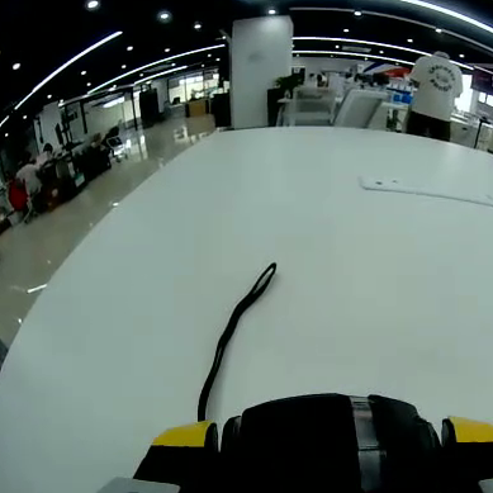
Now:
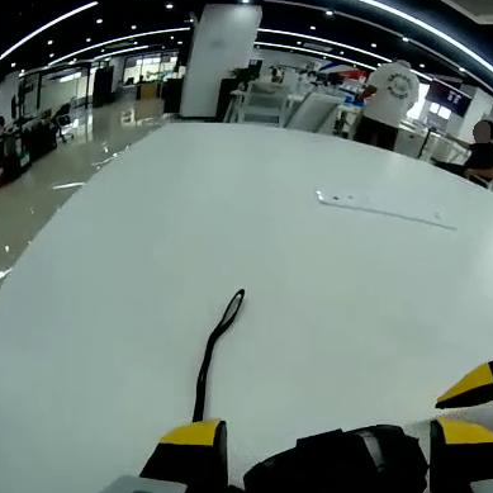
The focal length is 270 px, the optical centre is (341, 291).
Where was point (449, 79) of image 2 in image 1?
[490, 66]
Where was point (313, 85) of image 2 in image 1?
[360, 87]
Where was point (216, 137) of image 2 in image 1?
[261, 140]
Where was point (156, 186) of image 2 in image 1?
[199, 188]
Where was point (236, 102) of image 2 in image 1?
[285, 109]
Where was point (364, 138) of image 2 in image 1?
[415, 132]
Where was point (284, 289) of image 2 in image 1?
[319, 273]
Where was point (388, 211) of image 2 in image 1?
[437, 194]
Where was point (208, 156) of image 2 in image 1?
[252, 157]
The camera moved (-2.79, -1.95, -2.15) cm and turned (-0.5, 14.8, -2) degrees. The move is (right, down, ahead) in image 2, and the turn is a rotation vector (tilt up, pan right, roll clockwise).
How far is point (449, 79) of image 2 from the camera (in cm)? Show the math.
Same point in image 1: (490, 66)
Lens distortion: too large to triangulate
Depth ~ 418.8 cm
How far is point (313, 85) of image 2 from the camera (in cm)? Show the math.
Same point in image 1: (360, 87)
Lens distortion: too large to triangulate
Depth ~ 426.1 cm
